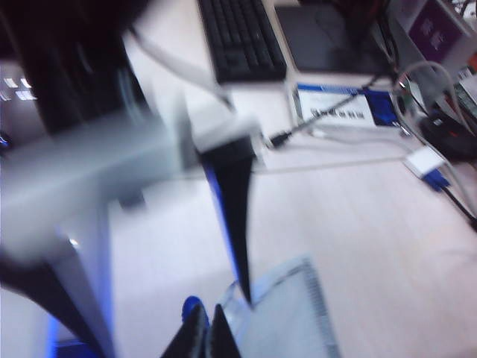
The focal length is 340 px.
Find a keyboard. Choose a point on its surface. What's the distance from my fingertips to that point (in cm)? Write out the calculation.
Where the fingertips would meet: at (211, 310), depth: about 9.6 cm
Keyboard: at (246, 52), depth: about 64.8 cm
Forward = object depth - fingertip depth = 64.8 - 9.6 = 55.2 cm
Right of the fingertips: about 1.6 cm
Down from the fingertips: about -27.6 cm
Straight-line distance = sqrt(forward^2 + right^2 + down^2) = sqrt(55.2^2 + 1.6^2 + (-27.6)^2) = 61.7 cm
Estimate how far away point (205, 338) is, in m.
0.090
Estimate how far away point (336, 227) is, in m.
0.505
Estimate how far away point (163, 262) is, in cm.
44.2
